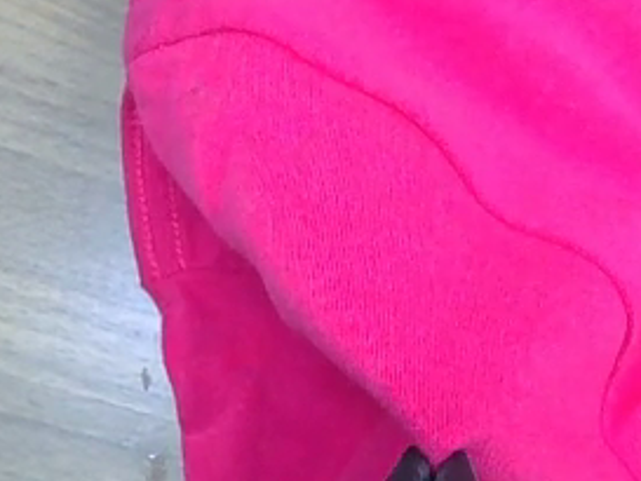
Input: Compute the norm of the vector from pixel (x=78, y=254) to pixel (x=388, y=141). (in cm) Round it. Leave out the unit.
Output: 9
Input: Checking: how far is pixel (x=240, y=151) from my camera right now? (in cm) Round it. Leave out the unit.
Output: 22
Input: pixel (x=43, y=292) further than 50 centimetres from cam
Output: No.
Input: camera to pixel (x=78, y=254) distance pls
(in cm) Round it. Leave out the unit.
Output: 26
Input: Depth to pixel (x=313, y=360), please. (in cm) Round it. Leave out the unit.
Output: 24
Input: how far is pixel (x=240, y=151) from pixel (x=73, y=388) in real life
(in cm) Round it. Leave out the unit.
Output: 8
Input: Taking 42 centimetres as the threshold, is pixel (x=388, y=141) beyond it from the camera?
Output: No.
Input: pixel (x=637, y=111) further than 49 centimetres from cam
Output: No.
